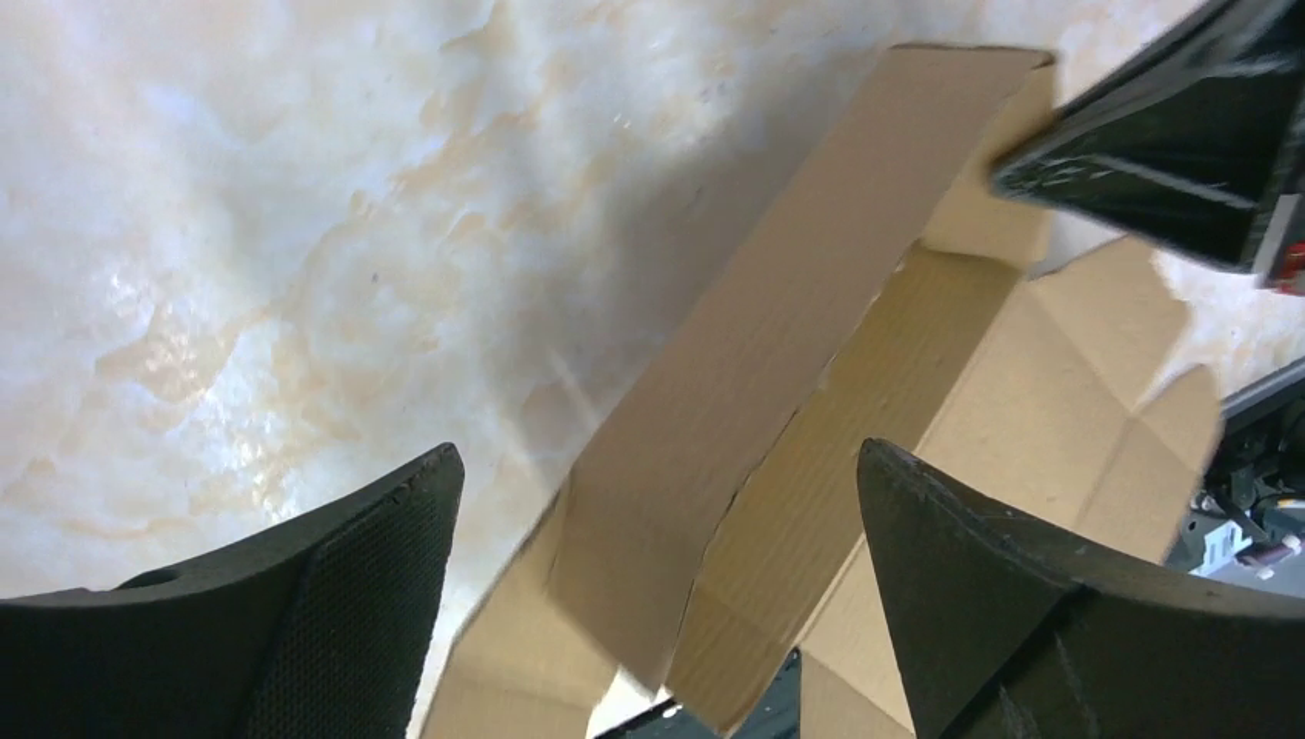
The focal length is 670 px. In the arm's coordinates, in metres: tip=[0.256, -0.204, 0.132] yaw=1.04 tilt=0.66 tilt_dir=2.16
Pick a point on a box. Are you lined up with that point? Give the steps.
Box: at (736, 439)
Spot straight below the gripper: (627, 413)
Offset right in the picture ≈ 0.021 m
Offset up in the picture ≈ -0.002 m
Picture right, in the arm's axes = (cos(yaw), sin(yaw)) = (cos(1.04), sin(1.04)) = (0.506, 0.862)
Picture up, in the arm's axes = (-sin(yaw), cos(yaw)) = (-0.862, 0.506)
Move = offset right × picture right + offset up × picture up = 0.021 × (0.506, 0.862) + (-0.002) × (-0.862, 0.506) = (0.012, 0.017) m
Target = tip + move = (0.256, -0.204) + (0.012, 0.017) = (0.268, -0.187) m
Length of the move = √(0.012² + 0.017²) = 0.021 m
Lined up (within 0.02 m)? 0.021 ≥ 0.02, so no
